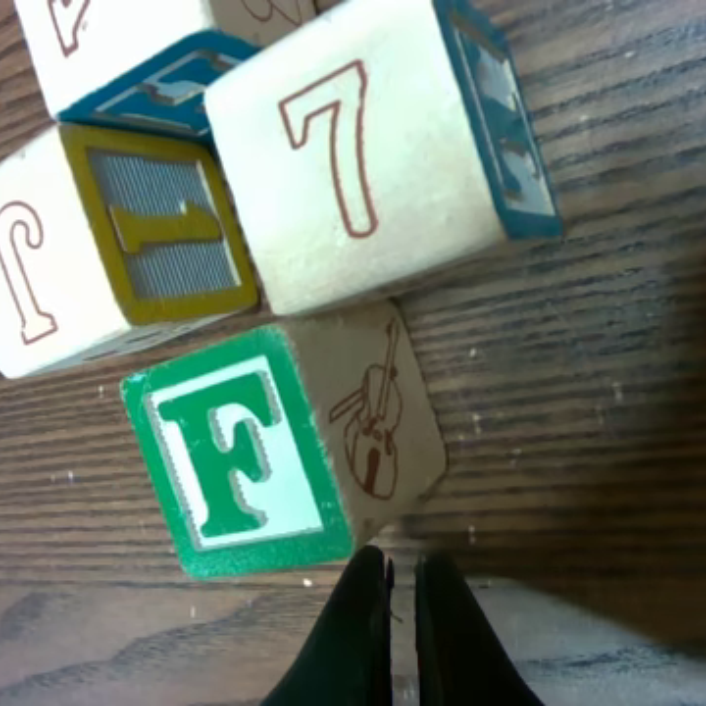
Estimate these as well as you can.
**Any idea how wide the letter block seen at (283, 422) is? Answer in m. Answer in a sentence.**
Edge to edge, the letter block seen at (283, 422) spans 0.041 m.

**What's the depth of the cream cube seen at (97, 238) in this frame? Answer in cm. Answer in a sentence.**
From the viewpoint of this photo, the cream cube seen at (97, 238) is 8.6 cm away.

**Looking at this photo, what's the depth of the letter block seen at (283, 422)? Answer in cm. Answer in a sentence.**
The camera is separated from the letter block seen at (283, 422) by 7.8 cm.

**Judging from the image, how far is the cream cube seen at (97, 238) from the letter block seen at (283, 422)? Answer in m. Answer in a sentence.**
Measured point to point, the cream cube seen at (97, 238) and the letter block seen at (283, 422) are 0.037 m apart.

